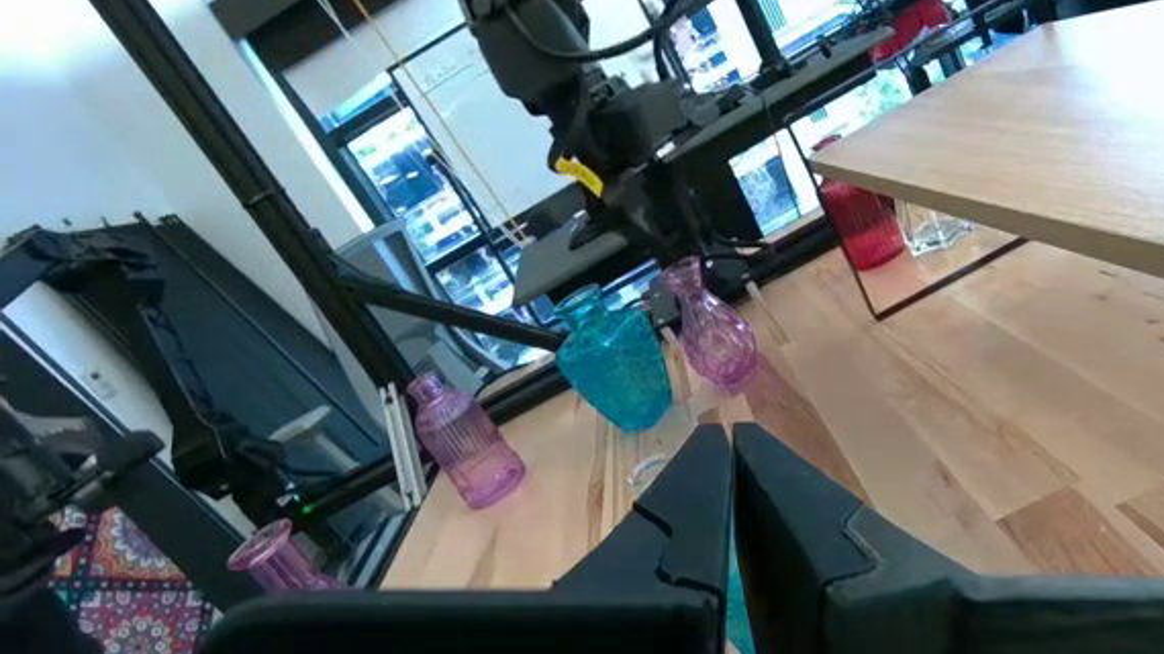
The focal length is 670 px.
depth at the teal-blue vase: 55.7 cm.
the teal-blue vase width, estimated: 8.4 cm.
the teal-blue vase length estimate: 13.3 cm.
